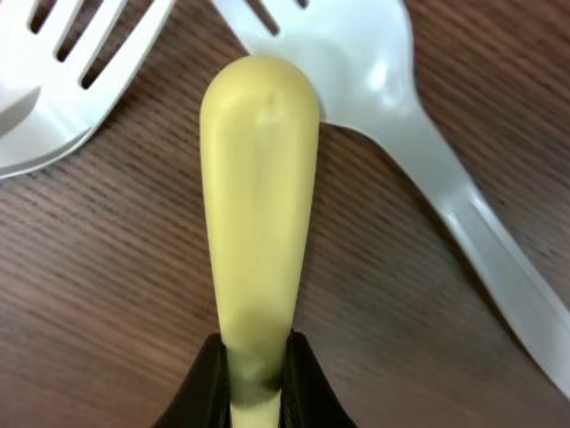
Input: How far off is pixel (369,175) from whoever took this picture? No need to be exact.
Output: Estimated at 9 centimeters.
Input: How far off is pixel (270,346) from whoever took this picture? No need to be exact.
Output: Estimated at 8 centimeters.
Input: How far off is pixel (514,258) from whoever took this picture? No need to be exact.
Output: Estimated at 10 centimeters.
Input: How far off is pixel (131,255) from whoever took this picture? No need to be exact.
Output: Estimated at 9 centimeters.
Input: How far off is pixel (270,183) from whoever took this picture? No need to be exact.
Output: Estimated at 7 centimeters.
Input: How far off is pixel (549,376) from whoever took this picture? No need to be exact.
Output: Estimated at 11 centimeters.
